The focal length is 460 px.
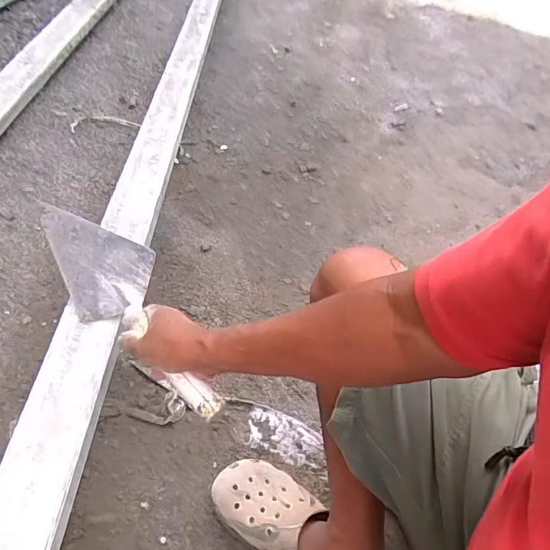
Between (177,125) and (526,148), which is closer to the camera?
(177,125)

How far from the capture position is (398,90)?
1.538 m

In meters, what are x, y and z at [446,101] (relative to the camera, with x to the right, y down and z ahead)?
(0.570, -0.576, 1.514)

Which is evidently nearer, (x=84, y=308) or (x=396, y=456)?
(x=396, y=456)

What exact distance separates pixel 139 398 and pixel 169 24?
60.30 inches

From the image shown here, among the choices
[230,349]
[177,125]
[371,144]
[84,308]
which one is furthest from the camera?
[371,144]

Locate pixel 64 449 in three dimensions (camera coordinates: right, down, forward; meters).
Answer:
(-0.235, 0.194, 0.509)

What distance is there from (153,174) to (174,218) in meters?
0.235

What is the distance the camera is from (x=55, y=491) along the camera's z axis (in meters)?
0.480

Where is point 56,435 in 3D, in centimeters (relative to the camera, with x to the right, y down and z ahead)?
(-24.7, 18.1, 51.6)

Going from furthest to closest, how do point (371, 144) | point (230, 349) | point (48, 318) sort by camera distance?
point (371, 144) → point (48, 318) → point (230, 349)

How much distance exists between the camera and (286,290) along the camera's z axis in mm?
995

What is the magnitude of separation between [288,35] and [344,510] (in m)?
1.724

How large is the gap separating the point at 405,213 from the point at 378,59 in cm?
86.3

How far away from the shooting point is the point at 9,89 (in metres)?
1.166

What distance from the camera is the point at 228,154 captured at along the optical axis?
127.7cm

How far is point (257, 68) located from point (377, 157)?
619 millimetres

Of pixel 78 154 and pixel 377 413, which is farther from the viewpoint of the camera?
pixel 78 154

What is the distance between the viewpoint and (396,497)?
50.5cm

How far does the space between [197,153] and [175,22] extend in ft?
2.856

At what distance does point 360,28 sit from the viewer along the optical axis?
6.254 feet

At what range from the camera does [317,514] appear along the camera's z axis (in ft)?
2.084

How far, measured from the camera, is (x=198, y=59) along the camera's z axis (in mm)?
1274
